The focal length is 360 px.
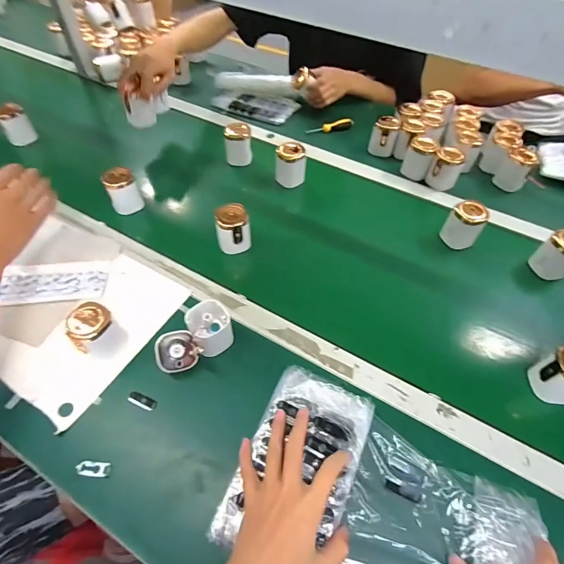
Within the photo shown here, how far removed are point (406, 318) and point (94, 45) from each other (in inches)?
44.94

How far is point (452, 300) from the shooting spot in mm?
672

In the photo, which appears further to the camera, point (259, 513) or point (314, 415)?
point (314, 415)

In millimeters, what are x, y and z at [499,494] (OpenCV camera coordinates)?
(257, 251, 422)

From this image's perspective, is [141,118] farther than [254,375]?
Yes

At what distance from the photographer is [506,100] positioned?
1043mm

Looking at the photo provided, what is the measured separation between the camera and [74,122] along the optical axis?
118.1cm

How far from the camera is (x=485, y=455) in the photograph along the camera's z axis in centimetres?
45.4

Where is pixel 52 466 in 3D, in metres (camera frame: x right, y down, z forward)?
(-0.275, 0.221, 0.427)

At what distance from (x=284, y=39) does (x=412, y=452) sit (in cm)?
110.7

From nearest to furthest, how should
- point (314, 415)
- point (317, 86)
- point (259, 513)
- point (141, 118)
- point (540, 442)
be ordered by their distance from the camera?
1. point (259, 513)
2. point (314, 415)
3. point (540, 442)
4. point (141, 118)
5. point (317, 86)

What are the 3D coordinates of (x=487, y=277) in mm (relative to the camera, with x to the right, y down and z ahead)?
(384, -7, 668)

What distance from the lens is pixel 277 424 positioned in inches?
17.05

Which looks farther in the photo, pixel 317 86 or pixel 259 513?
pixel 317 86

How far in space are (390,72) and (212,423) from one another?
1.04 m

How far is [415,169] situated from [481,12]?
0.61 meters

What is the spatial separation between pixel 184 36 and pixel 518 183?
31.32 inches

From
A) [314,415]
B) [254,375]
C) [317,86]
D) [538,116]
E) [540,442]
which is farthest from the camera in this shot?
[538,116]

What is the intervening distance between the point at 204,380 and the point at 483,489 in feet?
1.23

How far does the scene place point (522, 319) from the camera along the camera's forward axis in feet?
2.10

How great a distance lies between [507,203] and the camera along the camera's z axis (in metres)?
0.80

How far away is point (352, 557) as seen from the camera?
39.2cm

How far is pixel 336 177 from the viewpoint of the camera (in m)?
0.80
